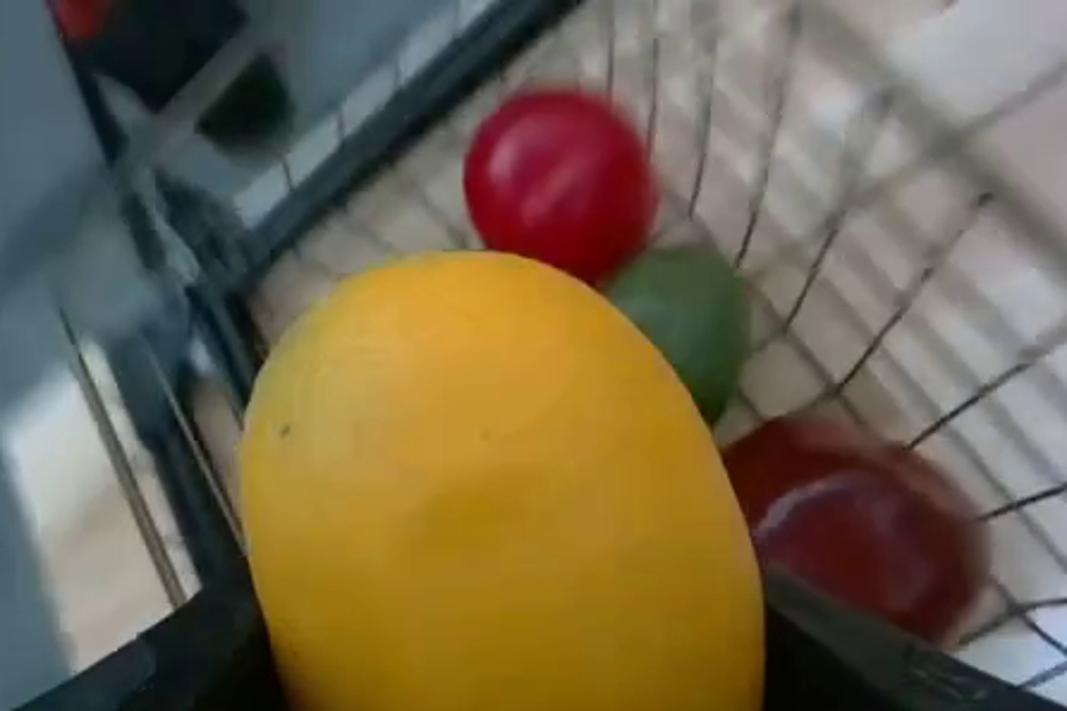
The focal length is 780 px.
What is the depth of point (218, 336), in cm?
37.2
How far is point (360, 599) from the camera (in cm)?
7.3
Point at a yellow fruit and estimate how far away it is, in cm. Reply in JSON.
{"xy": [494, 563], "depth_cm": 7.1}
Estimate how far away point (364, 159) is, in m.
0.35
